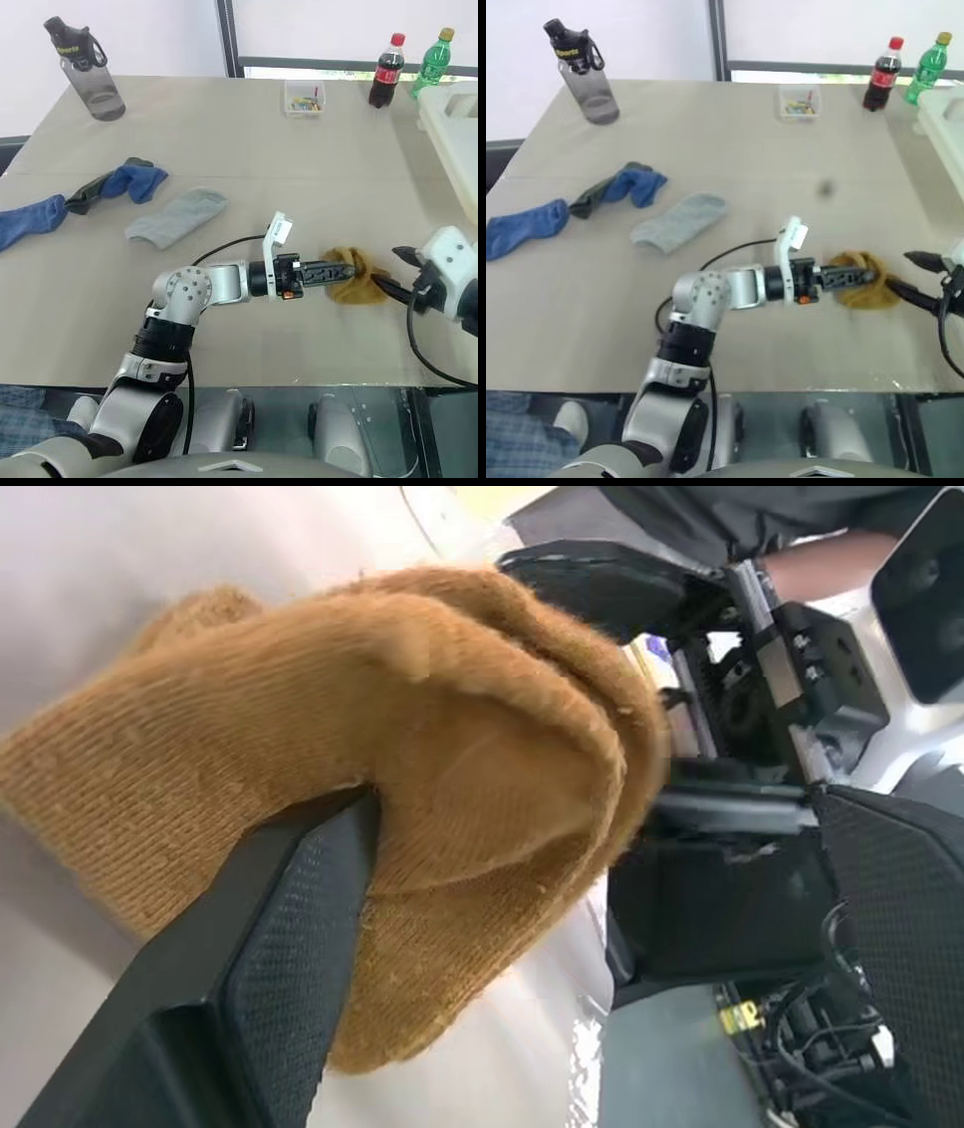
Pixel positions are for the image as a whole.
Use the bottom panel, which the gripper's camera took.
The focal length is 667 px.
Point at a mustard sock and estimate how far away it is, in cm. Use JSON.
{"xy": [386, 774], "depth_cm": 10.5}
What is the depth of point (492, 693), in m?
0.091
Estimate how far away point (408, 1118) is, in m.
0.134
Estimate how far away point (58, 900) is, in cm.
8.8
